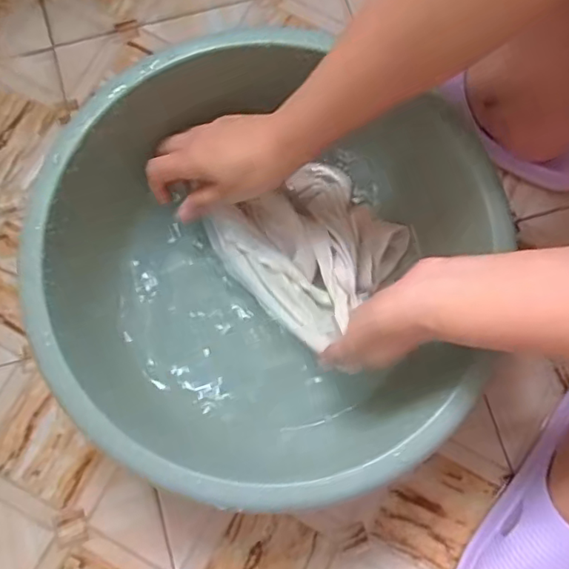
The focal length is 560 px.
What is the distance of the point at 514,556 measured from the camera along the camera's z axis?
431mm

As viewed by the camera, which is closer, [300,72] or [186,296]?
[300,72]

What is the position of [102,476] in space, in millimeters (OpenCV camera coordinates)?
(-155, 163, 477)

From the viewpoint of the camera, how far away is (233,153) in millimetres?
421

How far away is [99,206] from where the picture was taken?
46.7cm

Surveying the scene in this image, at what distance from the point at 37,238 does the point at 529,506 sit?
0.424 meters

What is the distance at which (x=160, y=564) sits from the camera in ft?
1.531

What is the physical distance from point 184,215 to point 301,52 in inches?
6.38

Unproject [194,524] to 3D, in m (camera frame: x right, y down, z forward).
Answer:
(-0.076, 0.202, 0.473)

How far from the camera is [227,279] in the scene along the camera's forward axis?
0.493 metres

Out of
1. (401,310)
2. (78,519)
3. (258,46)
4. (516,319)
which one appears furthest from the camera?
(78,519)

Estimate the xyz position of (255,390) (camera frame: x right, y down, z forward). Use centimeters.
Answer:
(-2.5, 9.1, 48.3)

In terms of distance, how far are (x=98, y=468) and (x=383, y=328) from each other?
28.5 cm

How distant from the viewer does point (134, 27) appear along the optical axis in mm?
569

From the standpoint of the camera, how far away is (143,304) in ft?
1.600

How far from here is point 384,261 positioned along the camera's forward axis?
0.498 meters

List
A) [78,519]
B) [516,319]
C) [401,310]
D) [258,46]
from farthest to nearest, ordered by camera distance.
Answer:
[78,519] → [258,46] → [401,310] → [516,319]

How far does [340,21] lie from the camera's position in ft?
1.870

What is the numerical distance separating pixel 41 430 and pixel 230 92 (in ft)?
1.078

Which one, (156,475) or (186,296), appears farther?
(186,296)

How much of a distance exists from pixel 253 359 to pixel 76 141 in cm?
22.4

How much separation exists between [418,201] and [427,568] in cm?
31.4

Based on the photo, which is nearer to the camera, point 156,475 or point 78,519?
point 156,475
